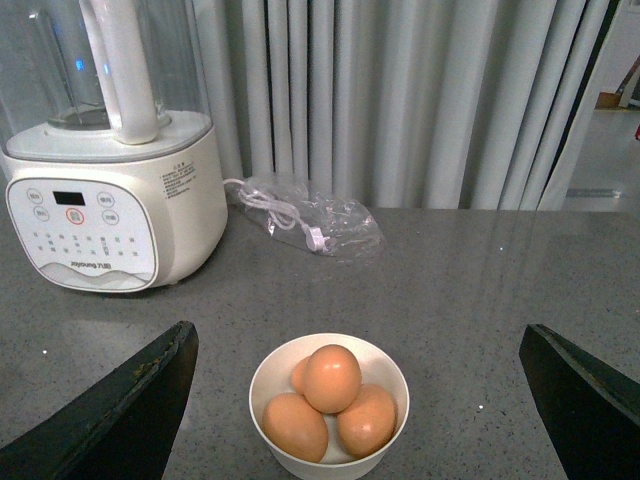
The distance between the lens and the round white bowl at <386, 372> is 0.321m.
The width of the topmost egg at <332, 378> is 0.040m.
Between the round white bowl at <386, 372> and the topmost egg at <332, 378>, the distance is 0.066m.
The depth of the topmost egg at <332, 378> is 0.274m.
